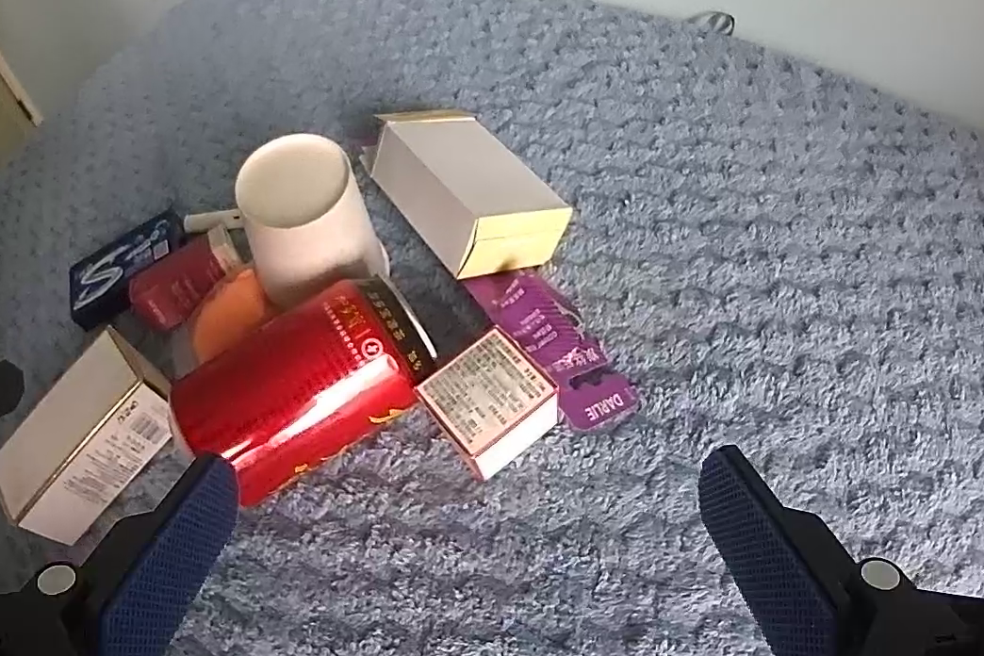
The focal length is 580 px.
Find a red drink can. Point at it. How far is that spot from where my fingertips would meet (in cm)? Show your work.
Where the fingertips would meet: at (472, 457), depth ≈ 12.9 cm
Red drink can: at (331, 369), depth ≈ 22.1 cm
Forward = object depth - fingertip depth = 22.1 - 12.9 = 9.2 cm
Right of the fingertips ≈ -5.4 cm
Down from the fingertips ≈ -0.8 cm
Total distance = √(forward² + right² + down²) = √(9.2² + (-5.4)² + (-0.8)²) = 10.7 cm
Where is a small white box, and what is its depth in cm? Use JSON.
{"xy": [95, 430], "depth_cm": 23.0}
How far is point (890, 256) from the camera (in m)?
0.281
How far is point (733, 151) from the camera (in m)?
0.340
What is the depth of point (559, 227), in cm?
29.0
